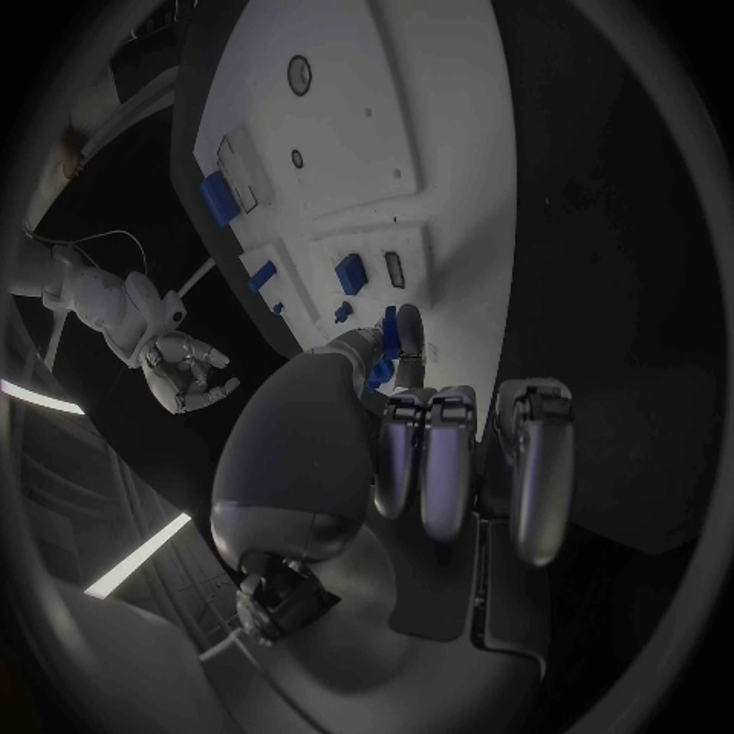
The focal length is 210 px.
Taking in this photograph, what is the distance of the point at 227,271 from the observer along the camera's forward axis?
0.477 metres

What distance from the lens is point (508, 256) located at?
0.094 metres

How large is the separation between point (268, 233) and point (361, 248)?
158mm

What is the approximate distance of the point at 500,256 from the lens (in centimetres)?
9.8

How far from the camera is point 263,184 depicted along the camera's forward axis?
0.158 m

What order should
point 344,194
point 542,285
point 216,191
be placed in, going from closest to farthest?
1. point 542,285
2. point 344,194
3. point 216,191

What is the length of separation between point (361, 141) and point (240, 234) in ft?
0.910

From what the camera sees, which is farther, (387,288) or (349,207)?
(387,288)

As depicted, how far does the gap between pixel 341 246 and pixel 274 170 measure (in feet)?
0.311

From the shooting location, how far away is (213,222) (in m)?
0.329

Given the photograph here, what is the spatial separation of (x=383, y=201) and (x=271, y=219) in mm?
156

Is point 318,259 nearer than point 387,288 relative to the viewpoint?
No

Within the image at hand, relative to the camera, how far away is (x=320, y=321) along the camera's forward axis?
0.305 metres

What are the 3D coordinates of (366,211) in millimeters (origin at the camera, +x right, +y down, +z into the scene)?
(-3, -89, 133)

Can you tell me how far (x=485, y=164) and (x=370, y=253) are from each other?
0.092 metres

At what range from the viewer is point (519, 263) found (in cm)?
9.8

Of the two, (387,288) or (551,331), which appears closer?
(551,331)

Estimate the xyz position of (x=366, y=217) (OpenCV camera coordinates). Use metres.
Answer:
(-0.003, -0.087, 0.136)

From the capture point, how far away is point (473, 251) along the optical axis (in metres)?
0.107

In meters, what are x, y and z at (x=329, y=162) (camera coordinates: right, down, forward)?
(-0.027, -0.108, 0.111)

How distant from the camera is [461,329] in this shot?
152mm

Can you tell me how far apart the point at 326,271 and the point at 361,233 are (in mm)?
68

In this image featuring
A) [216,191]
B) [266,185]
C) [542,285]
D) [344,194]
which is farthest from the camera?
[216,191]
